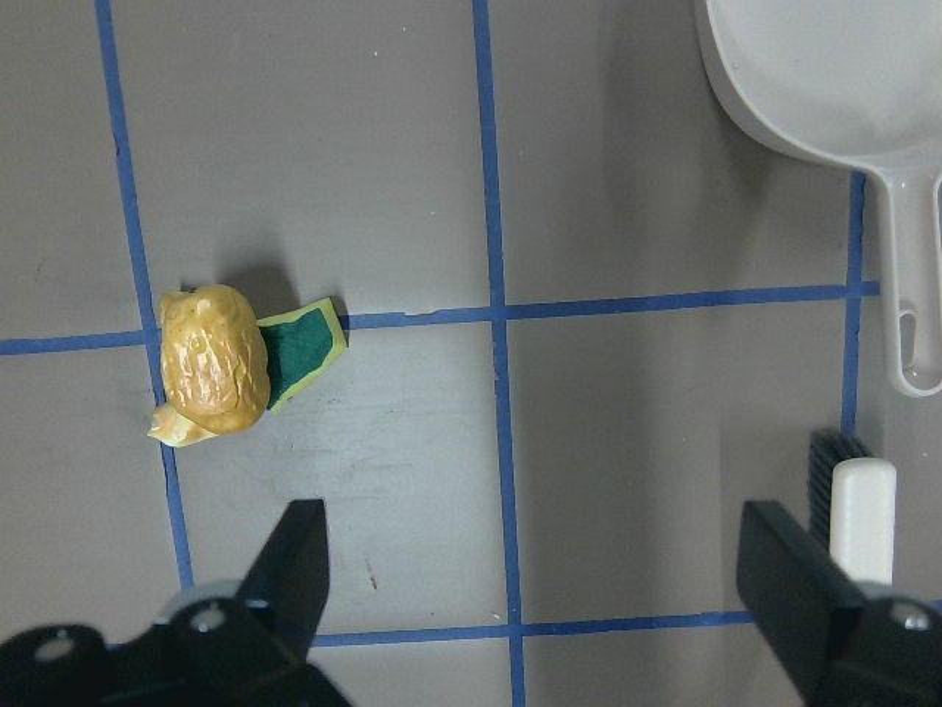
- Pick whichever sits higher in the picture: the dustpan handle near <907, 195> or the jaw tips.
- The dustpan handle near <907, 195> is higher in the picture.
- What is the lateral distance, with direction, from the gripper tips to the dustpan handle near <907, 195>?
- Estimate: 8.6 in to the right.
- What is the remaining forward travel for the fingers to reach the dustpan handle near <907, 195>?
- 9.8 in more.
